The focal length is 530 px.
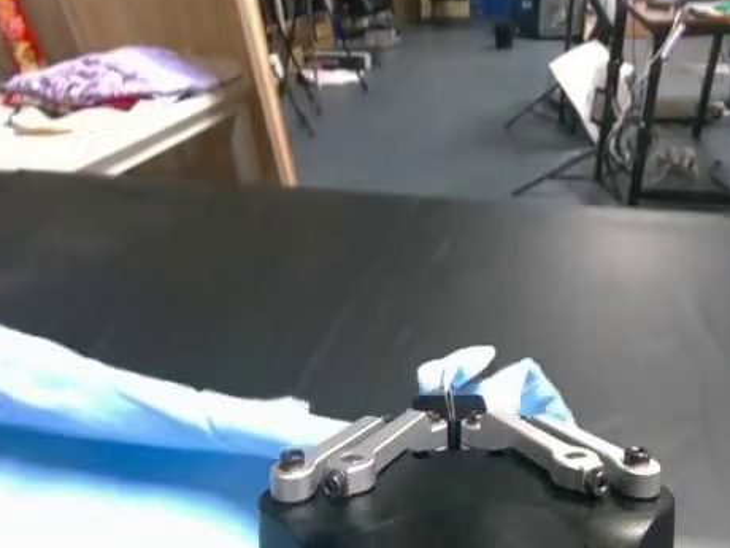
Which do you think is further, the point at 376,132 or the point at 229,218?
the point at 376,132

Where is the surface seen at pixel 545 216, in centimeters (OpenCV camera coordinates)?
(17.7, -5.6, 49.9)

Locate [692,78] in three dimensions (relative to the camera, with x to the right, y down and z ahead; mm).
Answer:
(2270, -1357, 3395)

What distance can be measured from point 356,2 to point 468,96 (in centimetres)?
237.2

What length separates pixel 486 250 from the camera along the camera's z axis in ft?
1.511

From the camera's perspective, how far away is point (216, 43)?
4.747ft

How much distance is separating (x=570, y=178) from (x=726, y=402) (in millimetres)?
2307

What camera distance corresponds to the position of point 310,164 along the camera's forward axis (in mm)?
2992

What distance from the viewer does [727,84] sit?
3.166 m

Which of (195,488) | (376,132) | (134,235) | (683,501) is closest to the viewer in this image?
(683,501)

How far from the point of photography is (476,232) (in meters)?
0.487

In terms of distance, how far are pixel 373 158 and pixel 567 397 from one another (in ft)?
9.084

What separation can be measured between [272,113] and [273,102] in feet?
0.081

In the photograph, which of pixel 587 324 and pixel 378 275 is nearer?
pixel 587 324

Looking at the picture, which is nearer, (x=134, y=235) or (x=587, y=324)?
(x=587, y=324)

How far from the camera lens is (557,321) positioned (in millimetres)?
368

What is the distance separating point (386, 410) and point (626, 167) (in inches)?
84.56

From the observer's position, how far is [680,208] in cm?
202.4

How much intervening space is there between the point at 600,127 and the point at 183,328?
6.559ft

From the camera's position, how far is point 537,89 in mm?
3813

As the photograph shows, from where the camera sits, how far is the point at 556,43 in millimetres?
5130

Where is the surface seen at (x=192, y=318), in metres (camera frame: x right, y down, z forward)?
(-0.133, 0.035, 0.427)

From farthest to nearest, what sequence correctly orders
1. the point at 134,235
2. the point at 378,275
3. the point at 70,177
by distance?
the point at 70,177 > the point at 134,235 > the point at 378,275
